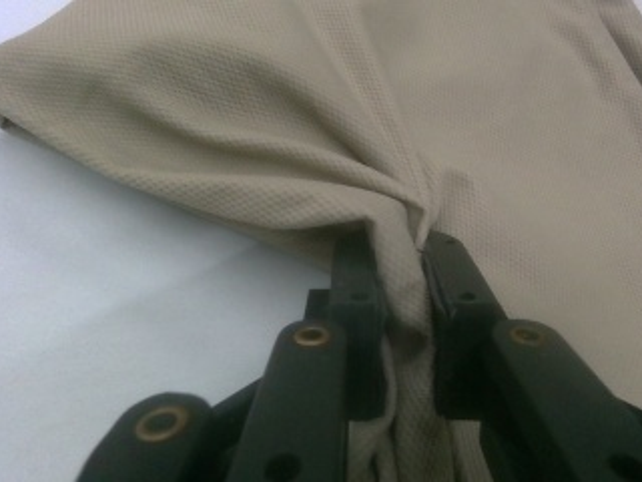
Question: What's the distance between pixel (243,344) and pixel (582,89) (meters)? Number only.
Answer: 0.116

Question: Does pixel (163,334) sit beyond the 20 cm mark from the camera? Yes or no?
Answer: no

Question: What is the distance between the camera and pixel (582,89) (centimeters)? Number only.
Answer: 11.9

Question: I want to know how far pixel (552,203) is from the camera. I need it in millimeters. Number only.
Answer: 99

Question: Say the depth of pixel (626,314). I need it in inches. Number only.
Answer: 3.6

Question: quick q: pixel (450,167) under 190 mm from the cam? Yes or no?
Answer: yes

